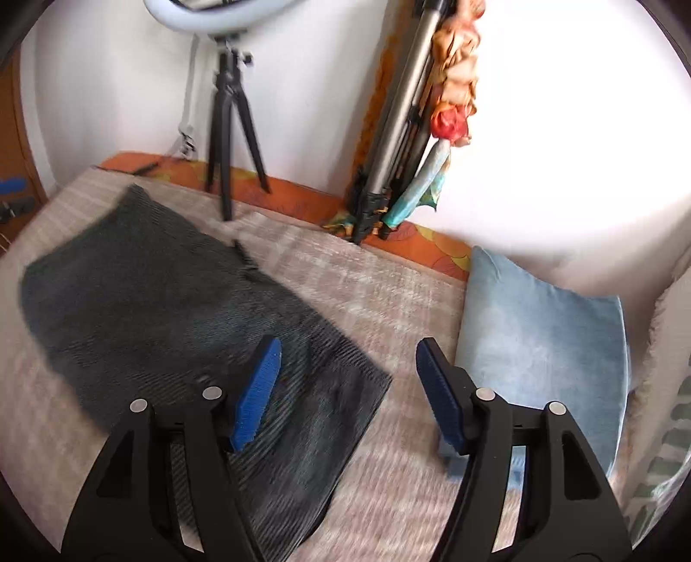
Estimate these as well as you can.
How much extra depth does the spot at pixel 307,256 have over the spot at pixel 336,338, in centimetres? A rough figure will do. 9 cm, approximately.
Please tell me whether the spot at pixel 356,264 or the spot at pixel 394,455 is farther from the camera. I'd go with the spot at pixel 356,264.
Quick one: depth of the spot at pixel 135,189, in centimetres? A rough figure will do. It's roughly 25 cm from the lens.
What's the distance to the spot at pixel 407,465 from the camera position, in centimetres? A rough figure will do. I'd say 16 cm.
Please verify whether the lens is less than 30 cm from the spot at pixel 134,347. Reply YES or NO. YES
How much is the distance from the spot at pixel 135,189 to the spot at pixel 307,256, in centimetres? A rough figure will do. That's roughly 25 cm.
